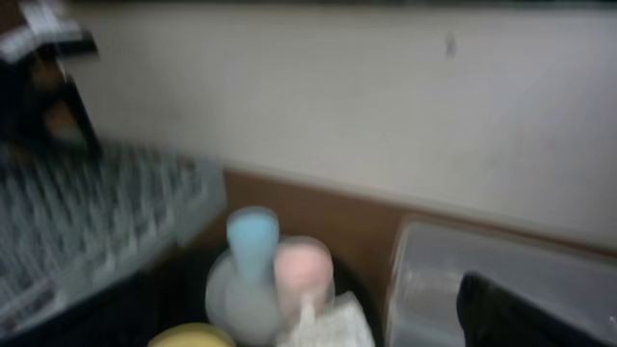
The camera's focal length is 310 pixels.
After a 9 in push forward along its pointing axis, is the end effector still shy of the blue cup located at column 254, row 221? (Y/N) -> Y
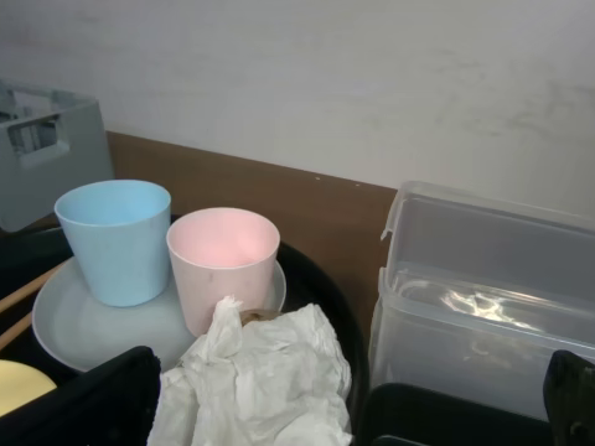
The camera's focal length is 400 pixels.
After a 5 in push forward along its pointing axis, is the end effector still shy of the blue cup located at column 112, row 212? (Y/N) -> Y
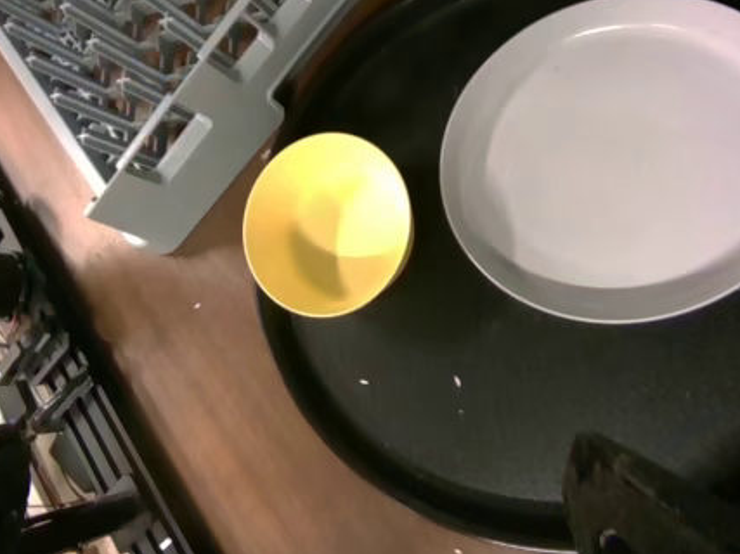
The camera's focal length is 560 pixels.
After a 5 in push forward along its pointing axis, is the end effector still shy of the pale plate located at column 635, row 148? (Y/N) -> Y
